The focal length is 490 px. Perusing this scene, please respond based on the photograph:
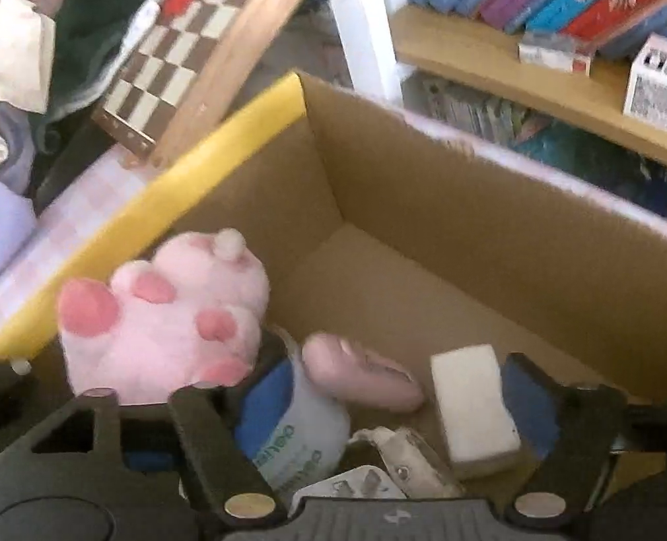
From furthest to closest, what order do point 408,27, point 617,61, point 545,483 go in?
1. point 408,27
2. point 617,61
3. point 545,483

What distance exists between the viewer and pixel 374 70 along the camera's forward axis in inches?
14.94

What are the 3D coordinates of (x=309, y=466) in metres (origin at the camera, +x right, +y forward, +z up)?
(-0.011, 0.192, -0.081)

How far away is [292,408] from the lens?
18.8 cm

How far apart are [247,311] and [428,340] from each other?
114mm

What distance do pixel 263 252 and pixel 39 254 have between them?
0.871ft

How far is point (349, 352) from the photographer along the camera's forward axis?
207 mm

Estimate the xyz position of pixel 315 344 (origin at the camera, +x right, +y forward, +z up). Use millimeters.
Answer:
(-8, 204, -31)

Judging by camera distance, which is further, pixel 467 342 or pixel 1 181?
pixel 1 181

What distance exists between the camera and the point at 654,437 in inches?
2.74

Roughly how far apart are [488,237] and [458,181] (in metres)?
0.03

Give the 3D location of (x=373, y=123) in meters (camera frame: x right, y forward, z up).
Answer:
(0.017, 0.216, 0.067)

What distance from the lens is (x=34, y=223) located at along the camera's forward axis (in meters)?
0.41

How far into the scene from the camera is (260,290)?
0.21 metres

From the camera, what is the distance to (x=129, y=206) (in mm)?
211

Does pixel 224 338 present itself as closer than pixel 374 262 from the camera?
Yes

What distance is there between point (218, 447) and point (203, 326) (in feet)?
0.35

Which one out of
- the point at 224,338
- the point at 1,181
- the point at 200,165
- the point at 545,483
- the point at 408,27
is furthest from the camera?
the point at 1,181

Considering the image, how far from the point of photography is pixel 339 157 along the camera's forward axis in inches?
10.37

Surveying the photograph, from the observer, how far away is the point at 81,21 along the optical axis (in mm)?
426

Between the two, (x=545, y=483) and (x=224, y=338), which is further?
(x=224, y=338)

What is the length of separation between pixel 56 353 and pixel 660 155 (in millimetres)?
361

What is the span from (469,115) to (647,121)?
18.1 centimetres
